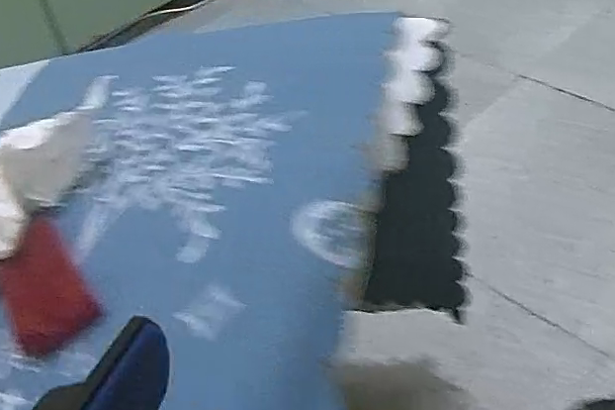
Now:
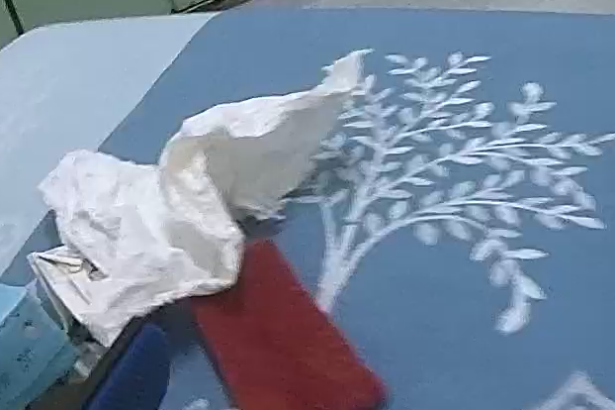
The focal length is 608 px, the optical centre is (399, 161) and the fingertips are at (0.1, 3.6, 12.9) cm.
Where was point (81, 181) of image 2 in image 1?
out of view
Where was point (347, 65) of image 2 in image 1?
[96, 88]
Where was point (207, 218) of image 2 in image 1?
[2, 206]
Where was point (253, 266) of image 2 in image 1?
[34, 236]
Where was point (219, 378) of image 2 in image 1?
[6, 311]
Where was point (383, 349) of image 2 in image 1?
[107, 281]
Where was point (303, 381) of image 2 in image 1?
[50, 304]
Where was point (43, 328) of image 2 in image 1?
out of view
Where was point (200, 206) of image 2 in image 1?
out of view
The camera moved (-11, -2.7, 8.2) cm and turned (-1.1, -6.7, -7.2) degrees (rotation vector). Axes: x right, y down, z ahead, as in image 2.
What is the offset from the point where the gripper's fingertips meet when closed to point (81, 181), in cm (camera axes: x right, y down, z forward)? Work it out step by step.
In image 1: out of view, so can't triangulate
Depth ~ 24.4 cm
Right of the camera ~ -14.2 cm
Down from the camera ~ 0.9 cm
From the fingertips = (right, down, depth) - fingertips = (-14.2, 0.9, 24.4) - (0.1, 3.6, 12.9) = (-14.3, -2.7, 11.5) cm
Between the fingers? no
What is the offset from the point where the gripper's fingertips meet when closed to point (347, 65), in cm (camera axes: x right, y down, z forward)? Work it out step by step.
In image 1: (96, 88)
Lens distortion: too large to triangulate
Depth ~ 26.5 cm
Right of the camera = (x - centre x) * depth / focal length = (347 - 399) * 26.5 / 608 = -2.3 cm
Down from the camera = (y - centre y) * depth / focal length = (65 - 161) * 26.5 / 608 = -4.2 cm
From the fingertips = (right, down, depth) - fingertips = (-2.3, -4.2, 26.5) - (0.1, 3.6, 12.9) = (-2.4, -7.8, 13.6) cm
Between the fingers? no
